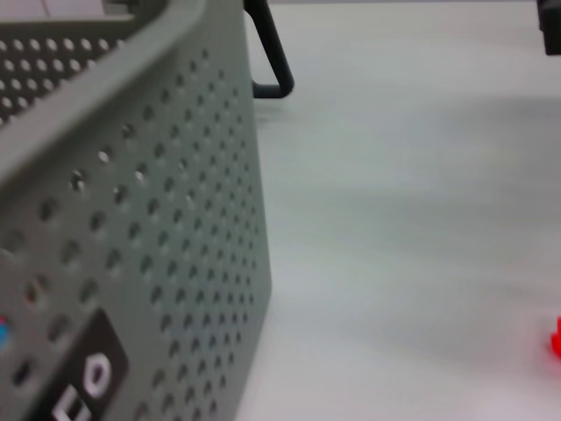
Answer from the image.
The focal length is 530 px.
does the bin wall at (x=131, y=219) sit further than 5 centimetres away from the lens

Yes

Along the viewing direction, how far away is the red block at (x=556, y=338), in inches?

9.0 inches

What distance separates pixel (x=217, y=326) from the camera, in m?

0.182 metres

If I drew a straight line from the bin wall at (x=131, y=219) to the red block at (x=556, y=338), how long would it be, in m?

0.193 metres

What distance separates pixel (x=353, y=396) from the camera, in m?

0.224 metres

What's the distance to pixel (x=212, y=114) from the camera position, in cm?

16.9 centimetres

